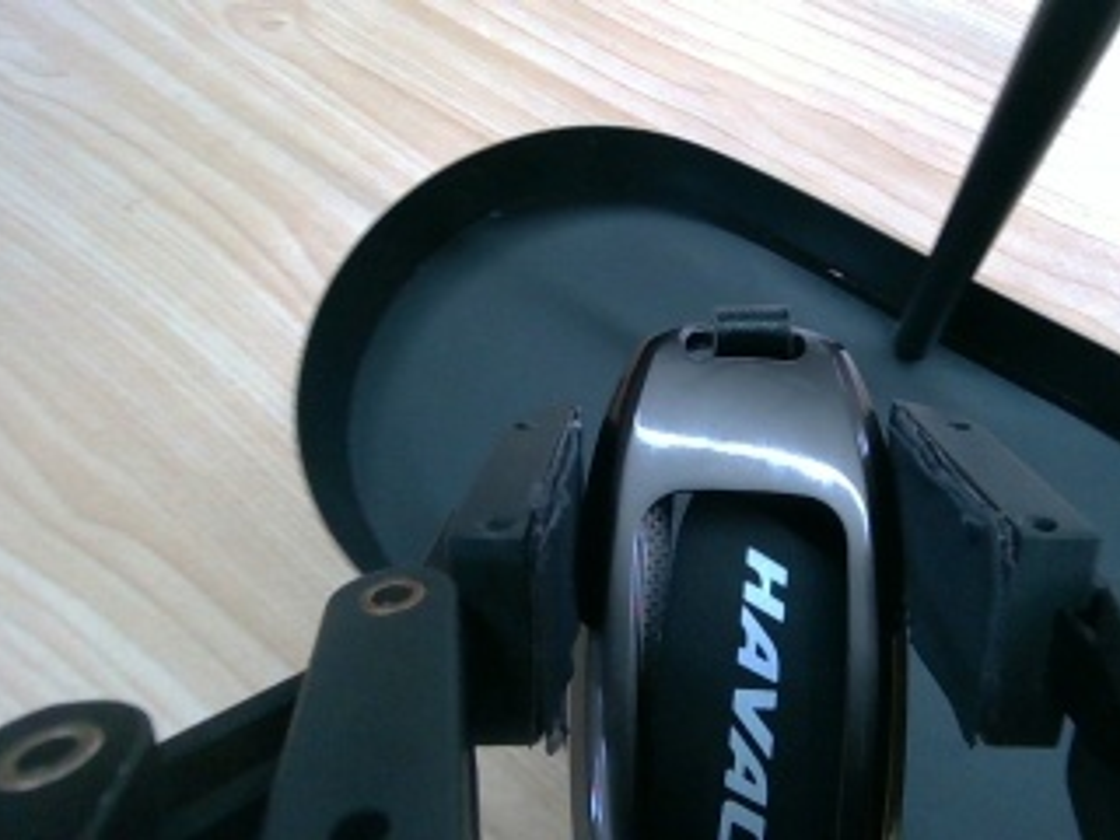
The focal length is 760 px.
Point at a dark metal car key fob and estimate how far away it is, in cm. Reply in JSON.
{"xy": [740, 652], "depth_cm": 8.3}
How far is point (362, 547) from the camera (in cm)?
21.2
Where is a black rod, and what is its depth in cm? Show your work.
Location: (988, 187)
Edge pixels: (973, 156), (1025, 185)
Size in pixels = sqrt((1025 - 973)^2 + (185 - 156)^2) = 60 px
Physical size ≈ 1.1 cm
Distance from the camera = focal length * physical size / size in pixels = 760 * 1.1 / 60 = 13.9 cm
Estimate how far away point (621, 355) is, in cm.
23.6
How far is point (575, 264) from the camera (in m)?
0.248
